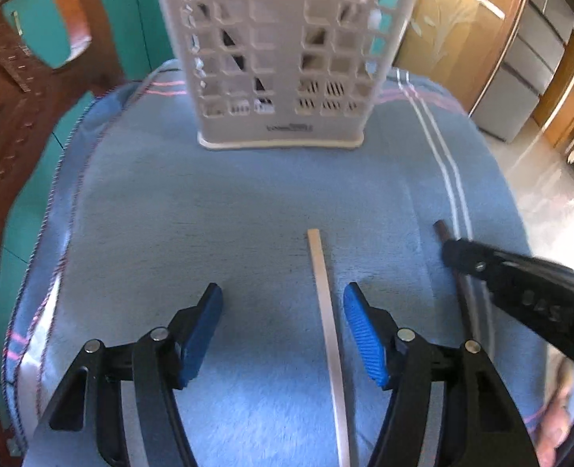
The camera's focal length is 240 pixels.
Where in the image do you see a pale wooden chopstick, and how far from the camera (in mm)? [326, 300], 119 millimetres
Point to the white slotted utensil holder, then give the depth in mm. [282, 54], 104 millimetres
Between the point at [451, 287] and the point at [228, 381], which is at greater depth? The point at [451, 287] is further away.
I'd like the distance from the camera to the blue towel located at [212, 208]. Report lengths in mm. About 141 millimetres.
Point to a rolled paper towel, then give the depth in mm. There isn't a rolled paper towel in this view.
